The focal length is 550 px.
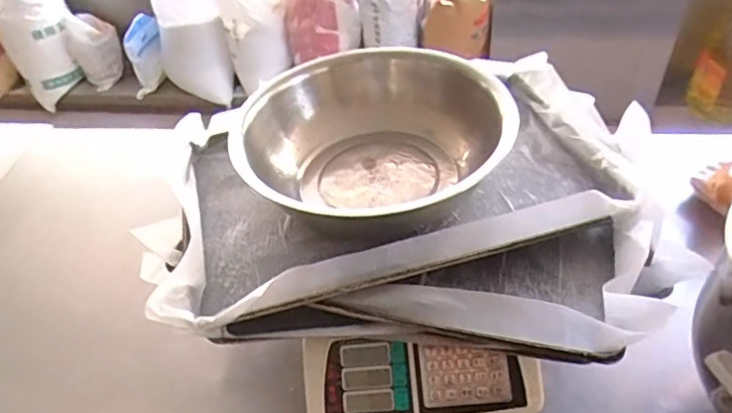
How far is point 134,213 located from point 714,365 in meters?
1.07

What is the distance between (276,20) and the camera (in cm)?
264.1

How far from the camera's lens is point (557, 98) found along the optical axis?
0.91m

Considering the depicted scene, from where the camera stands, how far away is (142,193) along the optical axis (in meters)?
1.22

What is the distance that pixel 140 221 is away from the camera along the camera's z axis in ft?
3.86

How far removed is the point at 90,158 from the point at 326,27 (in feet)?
5.15

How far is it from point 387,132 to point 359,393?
0.41 meters

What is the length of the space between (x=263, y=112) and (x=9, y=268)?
2.452 ft

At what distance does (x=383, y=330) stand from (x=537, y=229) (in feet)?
0.78

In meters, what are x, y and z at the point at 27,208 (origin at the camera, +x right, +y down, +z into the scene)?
(-0.771, 0.006, 1.261)

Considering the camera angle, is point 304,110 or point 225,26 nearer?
point 304,110

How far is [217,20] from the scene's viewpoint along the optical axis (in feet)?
8.48

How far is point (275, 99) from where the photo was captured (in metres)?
0.82

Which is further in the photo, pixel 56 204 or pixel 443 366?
pixel 56 204

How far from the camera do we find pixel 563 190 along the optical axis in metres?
0.79

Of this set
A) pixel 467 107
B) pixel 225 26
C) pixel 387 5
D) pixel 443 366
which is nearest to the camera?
pixel 443 366

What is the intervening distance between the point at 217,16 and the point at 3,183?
1518 mm

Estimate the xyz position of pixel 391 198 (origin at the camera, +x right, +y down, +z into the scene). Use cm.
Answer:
(3.7, -1.2, 82.2)

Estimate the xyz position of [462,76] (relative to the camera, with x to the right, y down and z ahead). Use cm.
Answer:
(15.0, -20.0, 85.9)

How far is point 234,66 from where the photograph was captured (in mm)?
2828

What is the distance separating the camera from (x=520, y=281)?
2.385 feet

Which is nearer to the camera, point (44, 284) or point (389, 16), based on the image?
point (44, 284)

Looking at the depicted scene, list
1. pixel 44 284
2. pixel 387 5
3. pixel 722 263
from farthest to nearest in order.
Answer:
pixel 387 5 > pixel 44 284 > pixel 722 263
